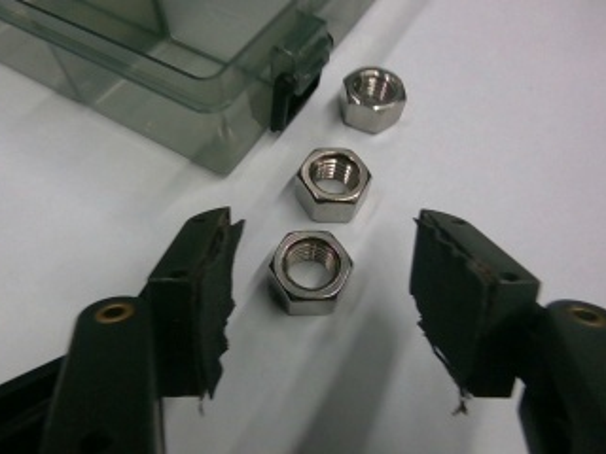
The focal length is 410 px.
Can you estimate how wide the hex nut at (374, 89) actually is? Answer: roughly 2.2 centimeters
